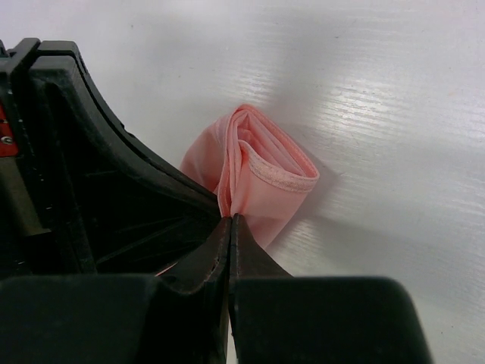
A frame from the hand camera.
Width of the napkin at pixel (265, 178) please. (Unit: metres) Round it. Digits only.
0.07
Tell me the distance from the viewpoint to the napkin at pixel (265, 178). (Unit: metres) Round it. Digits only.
0.14
